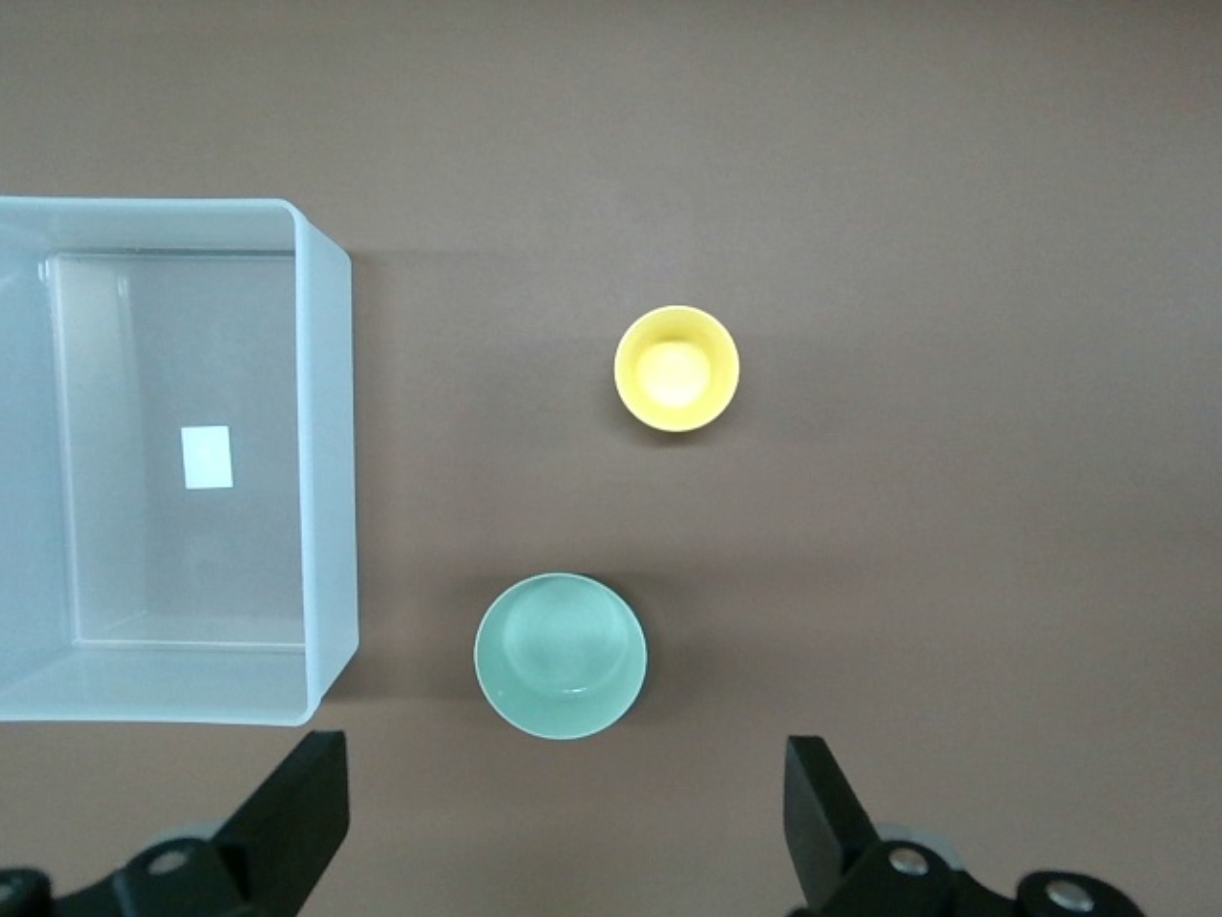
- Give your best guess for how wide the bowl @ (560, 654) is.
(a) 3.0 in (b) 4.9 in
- b
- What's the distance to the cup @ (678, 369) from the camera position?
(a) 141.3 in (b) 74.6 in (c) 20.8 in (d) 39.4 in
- c
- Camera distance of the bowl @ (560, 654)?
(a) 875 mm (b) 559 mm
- b
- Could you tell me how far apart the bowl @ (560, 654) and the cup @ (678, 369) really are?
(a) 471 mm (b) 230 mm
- b
